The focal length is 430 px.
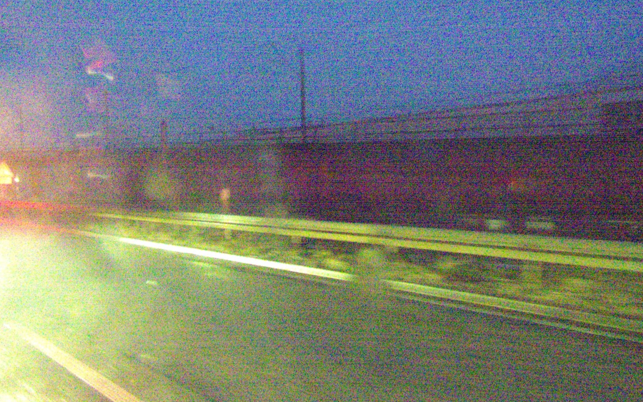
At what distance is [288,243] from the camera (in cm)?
821

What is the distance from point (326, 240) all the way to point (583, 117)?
18.3 m

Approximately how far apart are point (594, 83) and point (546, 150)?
312 inches

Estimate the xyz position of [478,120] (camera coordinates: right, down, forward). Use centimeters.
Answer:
(853, -430, 2376)

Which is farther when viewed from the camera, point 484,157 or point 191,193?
point 191,193

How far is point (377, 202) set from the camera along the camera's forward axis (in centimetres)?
2843

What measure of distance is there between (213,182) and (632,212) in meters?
31.9

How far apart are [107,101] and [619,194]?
48.7 metres

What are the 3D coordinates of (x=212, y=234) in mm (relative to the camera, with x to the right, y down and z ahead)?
(-2675, 803, 10412)

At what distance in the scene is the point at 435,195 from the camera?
25713 mm

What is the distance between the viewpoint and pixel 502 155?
15.8 metres

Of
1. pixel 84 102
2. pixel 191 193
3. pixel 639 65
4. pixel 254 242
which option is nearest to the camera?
pixel 254 242

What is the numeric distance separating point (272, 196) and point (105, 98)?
3189 centimetres

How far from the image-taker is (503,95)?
22.7 m

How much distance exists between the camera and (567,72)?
20.7 metres

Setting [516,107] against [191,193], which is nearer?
[516,107]

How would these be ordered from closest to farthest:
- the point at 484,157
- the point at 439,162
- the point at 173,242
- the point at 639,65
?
the point at 173,242 → the point at 484,157 → the point at 439,162 → the point at 639,65

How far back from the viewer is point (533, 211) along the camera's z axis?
73.2 ft

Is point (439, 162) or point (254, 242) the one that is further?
point (439, 162)

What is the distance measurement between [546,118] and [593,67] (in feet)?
9.37

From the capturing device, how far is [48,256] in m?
8.73

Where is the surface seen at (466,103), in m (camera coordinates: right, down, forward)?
(7.98, -5.24, 24.02)

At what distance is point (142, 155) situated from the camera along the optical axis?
3205cm
